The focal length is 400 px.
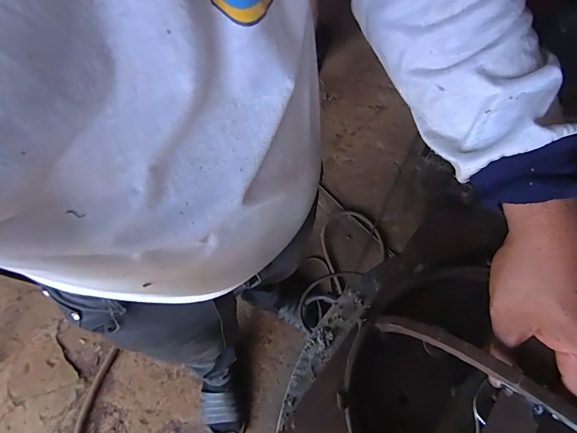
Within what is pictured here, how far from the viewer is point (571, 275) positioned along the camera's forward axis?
0.23m

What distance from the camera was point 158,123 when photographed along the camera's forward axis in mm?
209

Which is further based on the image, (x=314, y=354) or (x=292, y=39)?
(x=314, y=354)

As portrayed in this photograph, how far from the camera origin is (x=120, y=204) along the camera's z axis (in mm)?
231

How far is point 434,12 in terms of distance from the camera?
0.25m

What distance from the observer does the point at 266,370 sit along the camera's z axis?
1128mm

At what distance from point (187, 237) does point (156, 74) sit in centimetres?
9.5

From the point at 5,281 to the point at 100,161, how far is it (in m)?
1.27

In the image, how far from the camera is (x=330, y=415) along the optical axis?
0.34 meters

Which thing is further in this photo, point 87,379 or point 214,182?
point 87,379

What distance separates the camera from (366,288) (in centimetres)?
39.0

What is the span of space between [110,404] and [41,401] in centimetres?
17.9

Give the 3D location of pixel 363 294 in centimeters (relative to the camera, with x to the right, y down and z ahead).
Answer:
(7.4, 7.6, 38.8)

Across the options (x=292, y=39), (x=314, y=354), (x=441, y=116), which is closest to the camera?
(x=292, y=39)

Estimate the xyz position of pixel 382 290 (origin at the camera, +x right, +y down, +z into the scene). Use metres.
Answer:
(0.092, 0.072, 0.386)

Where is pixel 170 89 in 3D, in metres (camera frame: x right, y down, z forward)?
(-0.056, -0.061, 0.199)

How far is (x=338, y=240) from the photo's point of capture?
1274 mm

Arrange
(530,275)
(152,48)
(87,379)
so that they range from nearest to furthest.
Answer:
(152,48) < (530,275) < (87,379)

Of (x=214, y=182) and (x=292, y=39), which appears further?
(x=214, y=182)

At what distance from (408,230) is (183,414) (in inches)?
32.88

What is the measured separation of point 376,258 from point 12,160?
1.14 m

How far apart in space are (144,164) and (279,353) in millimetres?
1015

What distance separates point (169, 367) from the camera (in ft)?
3.73
